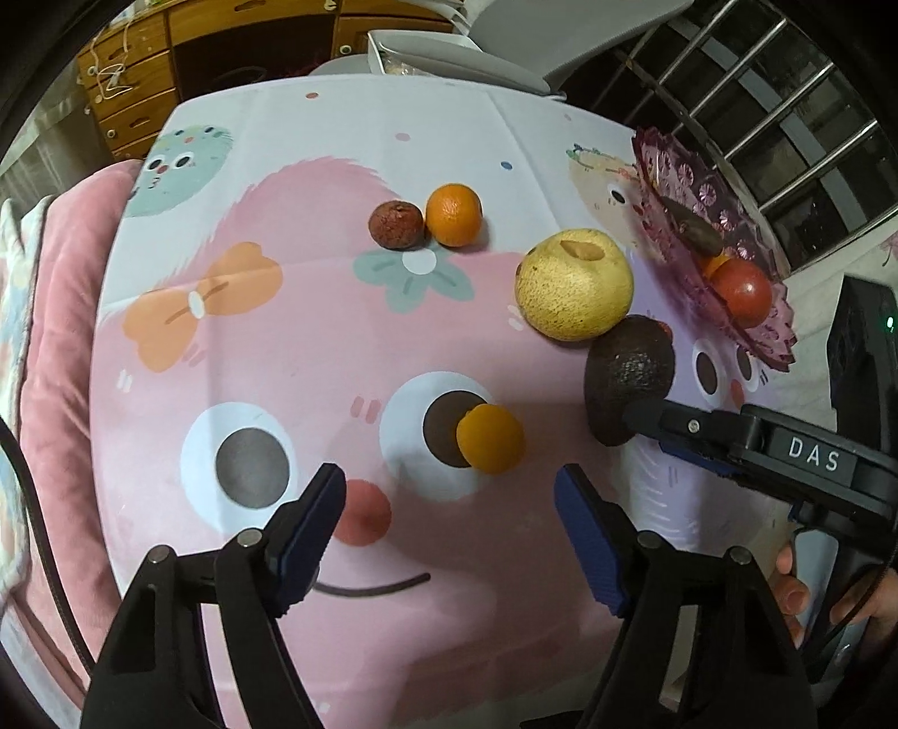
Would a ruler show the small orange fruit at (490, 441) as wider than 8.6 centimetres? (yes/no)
no

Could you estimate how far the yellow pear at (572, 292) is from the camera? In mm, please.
161 millimetres

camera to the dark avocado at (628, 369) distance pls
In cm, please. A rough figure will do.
17 centimetres

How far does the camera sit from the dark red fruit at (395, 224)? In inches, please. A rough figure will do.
7 inches

